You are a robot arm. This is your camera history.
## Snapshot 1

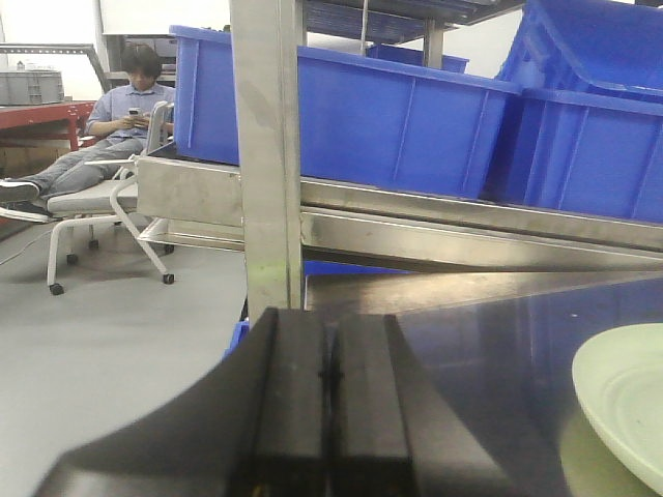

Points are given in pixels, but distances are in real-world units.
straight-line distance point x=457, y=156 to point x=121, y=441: 68 centimetres.
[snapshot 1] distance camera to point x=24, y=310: 221 centimetres.
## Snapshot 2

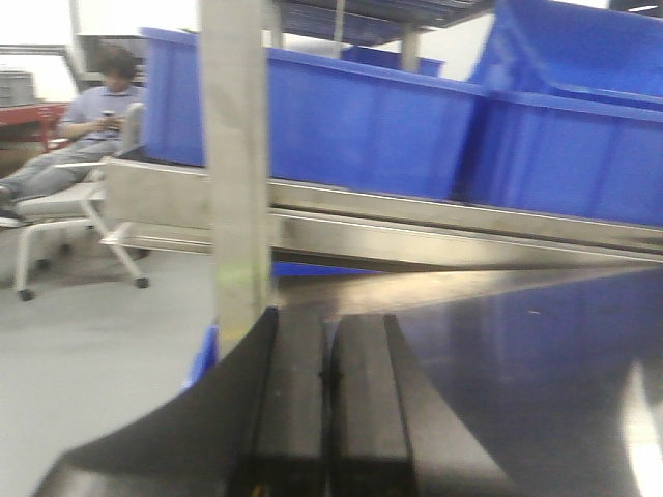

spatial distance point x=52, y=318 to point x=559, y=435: 222 centimetres.
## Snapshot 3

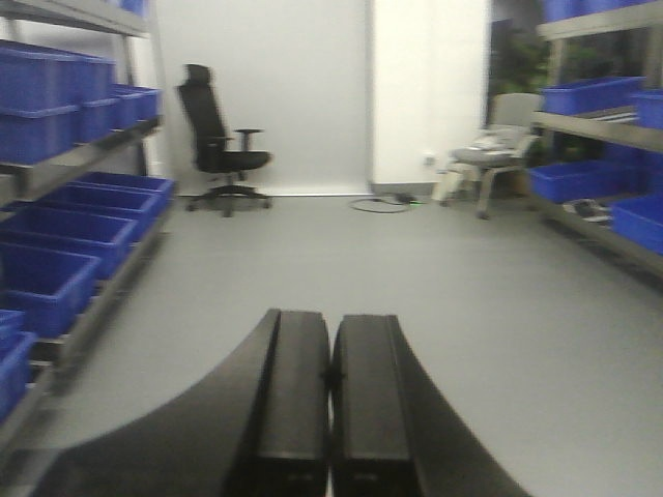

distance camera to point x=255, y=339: 11 centimetres.
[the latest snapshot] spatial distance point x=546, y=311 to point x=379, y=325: 224 centimetres.
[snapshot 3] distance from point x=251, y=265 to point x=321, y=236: 60 centimetres.
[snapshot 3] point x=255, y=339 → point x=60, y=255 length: 192 centimetres.
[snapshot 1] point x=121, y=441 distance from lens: 6 centimetres.
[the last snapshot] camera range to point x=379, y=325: 11 centimetres.
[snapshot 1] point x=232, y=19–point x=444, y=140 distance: 33 centimetres.
